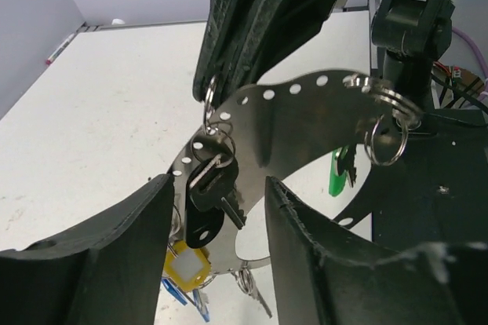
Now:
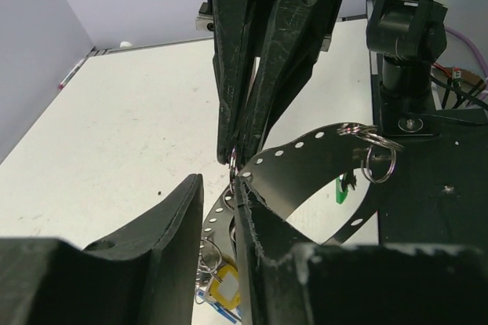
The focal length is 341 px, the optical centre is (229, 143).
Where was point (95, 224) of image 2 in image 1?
[81, 208]
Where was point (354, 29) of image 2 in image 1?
[355, 21]
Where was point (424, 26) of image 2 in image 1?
[433, 21]
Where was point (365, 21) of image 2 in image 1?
[368, 13]
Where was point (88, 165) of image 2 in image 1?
[75, 146]
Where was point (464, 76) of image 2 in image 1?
[464, 76]
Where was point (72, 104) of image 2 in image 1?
[60, 81]
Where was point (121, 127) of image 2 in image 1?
[111, 108]
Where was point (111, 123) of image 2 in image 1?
[100, 104]
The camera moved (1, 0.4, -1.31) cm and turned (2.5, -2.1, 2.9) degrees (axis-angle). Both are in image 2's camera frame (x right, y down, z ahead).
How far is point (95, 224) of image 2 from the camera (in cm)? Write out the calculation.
In image 1: (81, 208)
Lens distortion: small
Without the rotation = (81, 208) rotated by (-2.5, 2.1, -2.9) degrees = (98, 230)
Parallax in y = 230 - 224 = 6 px, too small to triangulate
Estimated depth ≈ 50.4 cm
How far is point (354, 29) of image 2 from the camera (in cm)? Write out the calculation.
In image 1: (355, 21)
Lens distortion: small
Without the rotation = (355, 21) rotated by (-2.5, 2.1, -2.9) degrees = (361, 29)
Parallax in x = 361 - 354 = 7 px, too small to triangulate
Estimated depth ≈ 66.2 cm
